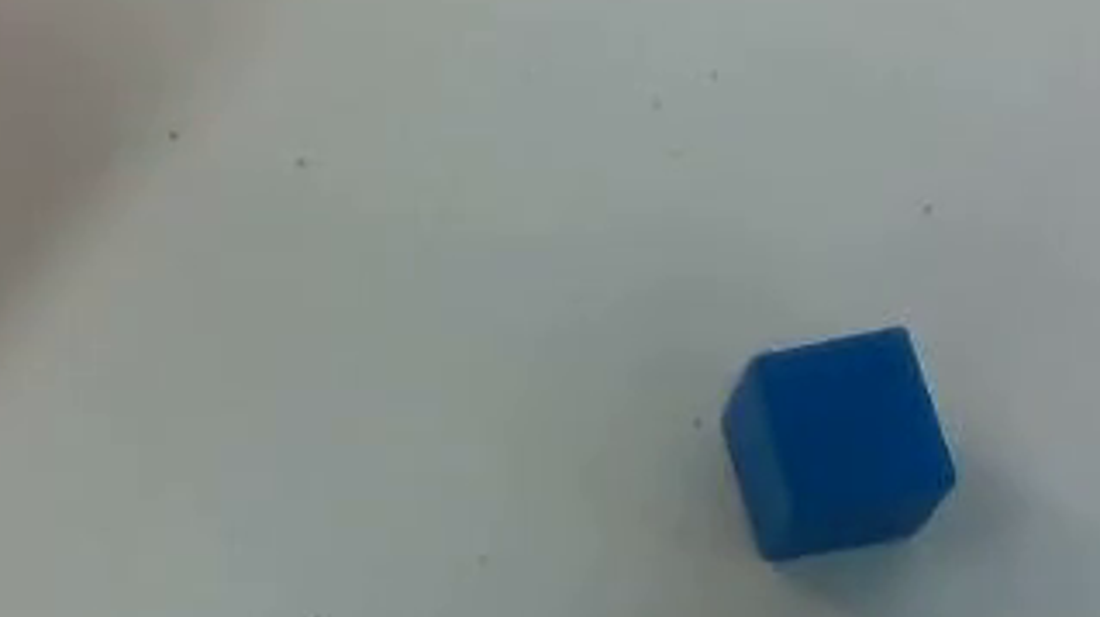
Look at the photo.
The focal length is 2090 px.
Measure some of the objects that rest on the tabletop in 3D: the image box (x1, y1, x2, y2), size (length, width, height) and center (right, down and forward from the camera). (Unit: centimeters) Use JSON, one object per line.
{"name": "small blue cube", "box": [724, 327, 955, 562], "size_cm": [3.3, 3.3, 3.0], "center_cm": [4.8, 2.8, 37.1]}

